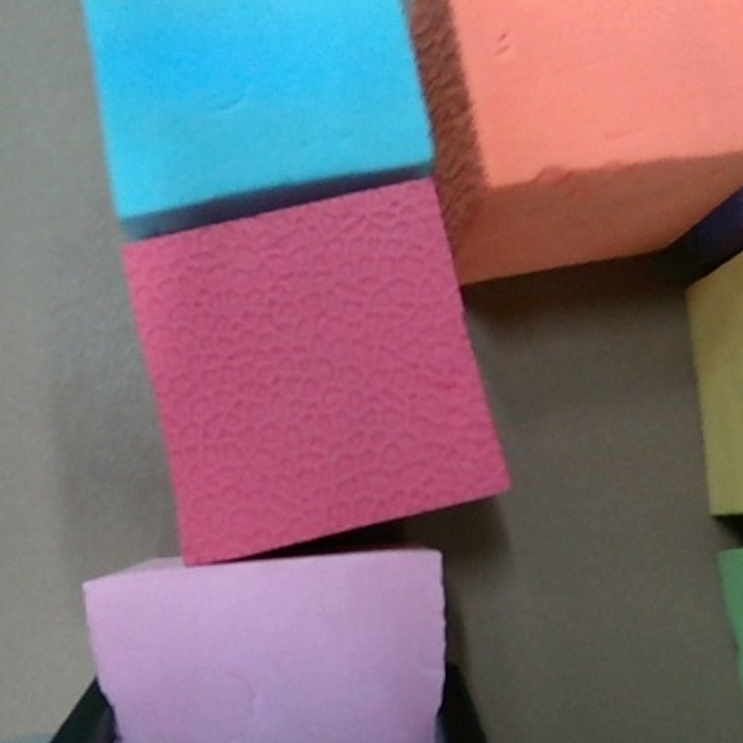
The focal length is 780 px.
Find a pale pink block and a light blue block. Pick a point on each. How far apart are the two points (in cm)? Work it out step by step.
Pale pink block: at (270, 686), depth ≈ 13.1 cm
Light blue block: at (256, 76), depth ≈ 14.6 cm
Difference in the image plane ≈ 11.0 cm
Depth difference = 14.6 - 13.1 = 1.5 cm
Distance = sqrt(difference in the image plane^2 + depth difference^2) = sqrt(11.0^2 + 1.5^2) = 11.1 cm
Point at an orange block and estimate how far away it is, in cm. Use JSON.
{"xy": [608, 86], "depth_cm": 14.7}
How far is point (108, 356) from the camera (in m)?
0.20
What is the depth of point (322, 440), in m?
0.14
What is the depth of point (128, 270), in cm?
14.1
